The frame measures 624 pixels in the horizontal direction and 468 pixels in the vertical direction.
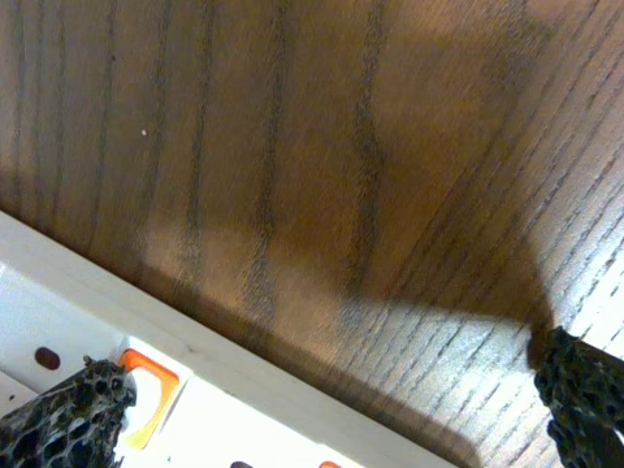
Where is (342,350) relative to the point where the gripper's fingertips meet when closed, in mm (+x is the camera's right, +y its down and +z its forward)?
(8, -3, 20)

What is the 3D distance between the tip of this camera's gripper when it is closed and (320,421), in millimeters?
17

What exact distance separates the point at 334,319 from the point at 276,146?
47 millimetres

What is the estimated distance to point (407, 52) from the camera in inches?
3.50

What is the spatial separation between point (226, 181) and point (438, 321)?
0.210ft

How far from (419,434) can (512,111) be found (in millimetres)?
87

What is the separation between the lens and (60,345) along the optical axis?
10.5cm

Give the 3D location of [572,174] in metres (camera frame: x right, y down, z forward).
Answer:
(0.055, -0.013, 0.089)

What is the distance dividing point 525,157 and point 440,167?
0.058 ft

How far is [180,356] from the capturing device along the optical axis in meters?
0.105

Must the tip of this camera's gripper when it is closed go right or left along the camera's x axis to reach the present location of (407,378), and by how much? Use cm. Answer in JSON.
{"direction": "right", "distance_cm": 2.5}

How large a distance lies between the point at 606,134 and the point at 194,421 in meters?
0.113

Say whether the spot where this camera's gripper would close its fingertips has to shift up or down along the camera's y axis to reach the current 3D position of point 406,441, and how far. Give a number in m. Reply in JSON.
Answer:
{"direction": "down", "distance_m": 0.021}

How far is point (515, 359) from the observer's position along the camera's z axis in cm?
10.4

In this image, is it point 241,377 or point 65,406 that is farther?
point 241,377

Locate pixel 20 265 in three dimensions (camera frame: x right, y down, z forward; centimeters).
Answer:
(-7.3, 0.8, 10.5)

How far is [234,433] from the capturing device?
10.4 cm

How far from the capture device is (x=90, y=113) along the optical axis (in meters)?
0.111

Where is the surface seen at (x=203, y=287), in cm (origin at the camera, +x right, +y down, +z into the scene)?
(-3.0, 1.5, 11.8)

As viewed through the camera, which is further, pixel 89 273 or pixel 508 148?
pixel 89 273

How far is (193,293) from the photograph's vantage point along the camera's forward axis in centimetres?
12.0

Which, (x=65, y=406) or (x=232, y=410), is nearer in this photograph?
(x=65, y=406)

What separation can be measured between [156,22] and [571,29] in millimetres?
90

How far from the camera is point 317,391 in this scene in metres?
0.114

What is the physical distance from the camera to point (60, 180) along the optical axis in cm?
11.9
